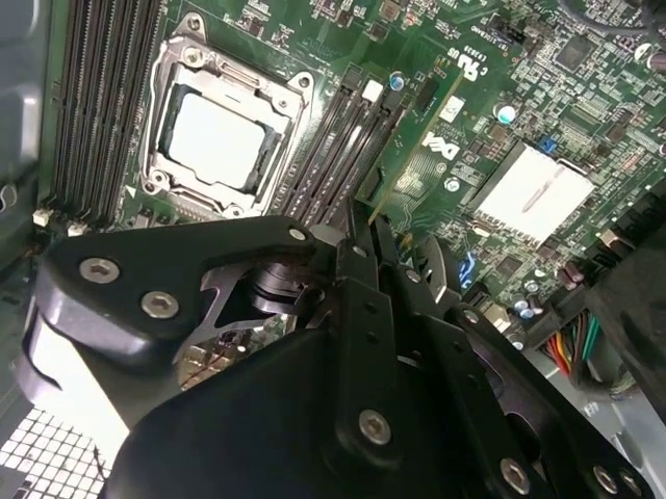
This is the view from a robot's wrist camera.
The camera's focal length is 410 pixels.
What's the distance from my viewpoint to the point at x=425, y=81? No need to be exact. 194mm
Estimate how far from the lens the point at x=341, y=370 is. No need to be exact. 74mm
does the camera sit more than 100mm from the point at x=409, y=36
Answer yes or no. Yes
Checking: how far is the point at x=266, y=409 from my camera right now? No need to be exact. 68mm
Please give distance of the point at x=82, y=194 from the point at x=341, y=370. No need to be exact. 232mm
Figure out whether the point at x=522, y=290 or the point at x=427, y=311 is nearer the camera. The point at x=427, y=311
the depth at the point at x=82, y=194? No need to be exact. 243mm
